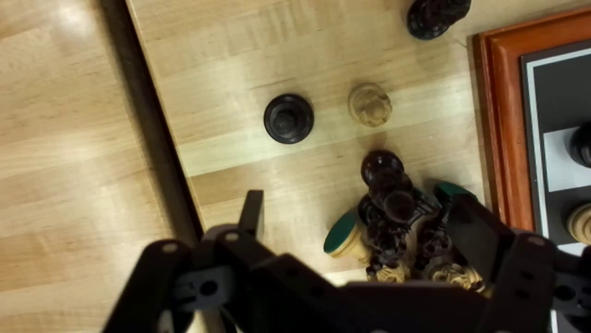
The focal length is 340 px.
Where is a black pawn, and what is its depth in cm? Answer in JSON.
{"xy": [288, 112], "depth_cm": 23.5}
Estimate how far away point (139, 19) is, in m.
0.24
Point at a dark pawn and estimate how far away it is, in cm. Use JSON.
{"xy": [434, 14], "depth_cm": 18.5}
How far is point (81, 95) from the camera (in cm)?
26.3
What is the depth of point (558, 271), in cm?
10.7
